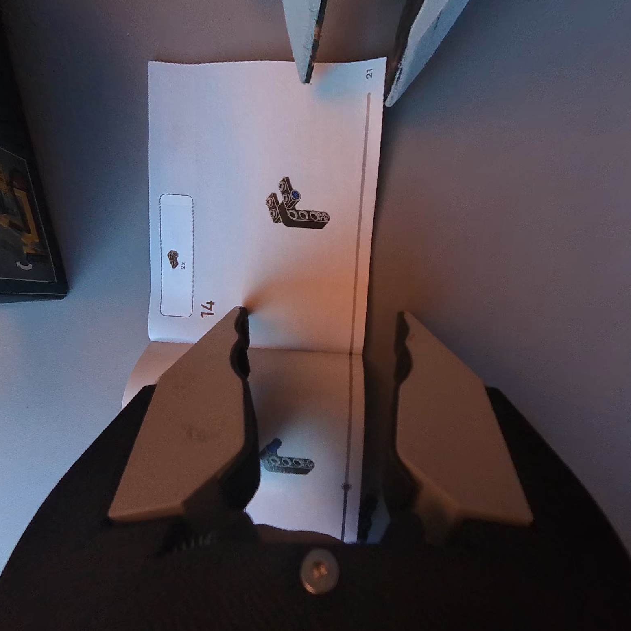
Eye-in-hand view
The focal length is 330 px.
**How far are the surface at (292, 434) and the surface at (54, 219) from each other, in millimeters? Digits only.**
148

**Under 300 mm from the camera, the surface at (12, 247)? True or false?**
True

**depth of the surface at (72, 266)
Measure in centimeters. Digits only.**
16.1

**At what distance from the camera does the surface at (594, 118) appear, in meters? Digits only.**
0.146

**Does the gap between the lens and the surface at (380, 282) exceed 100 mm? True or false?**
True

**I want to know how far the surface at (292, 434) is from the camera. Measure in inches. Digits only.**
5.1

